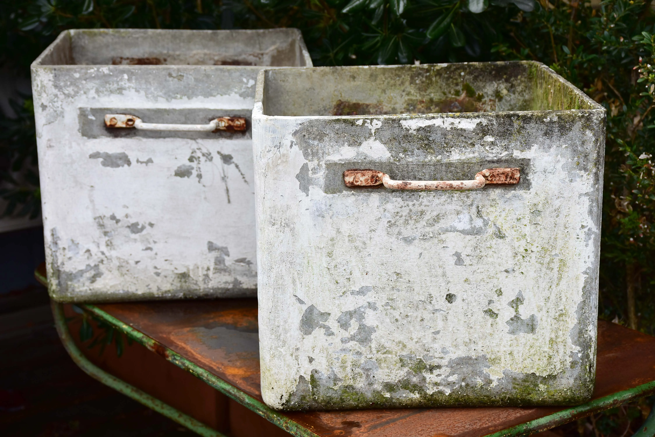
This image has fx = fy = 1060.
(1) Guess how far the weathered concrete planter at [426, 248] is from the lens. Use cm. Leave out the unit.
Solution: 121.4
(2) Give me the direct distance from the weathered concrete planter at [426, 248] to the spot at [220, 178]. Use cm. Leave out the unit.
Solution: 44.0
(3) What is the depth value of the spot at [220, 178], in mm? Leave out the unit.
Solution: 1549
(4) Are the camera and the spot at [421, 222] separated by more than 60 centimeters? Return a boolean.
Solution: True
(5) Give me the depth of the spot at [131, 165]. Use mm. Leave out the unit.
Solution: 1534
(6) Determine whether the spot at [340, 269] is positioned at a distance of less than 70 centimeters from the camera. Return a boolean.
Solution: False
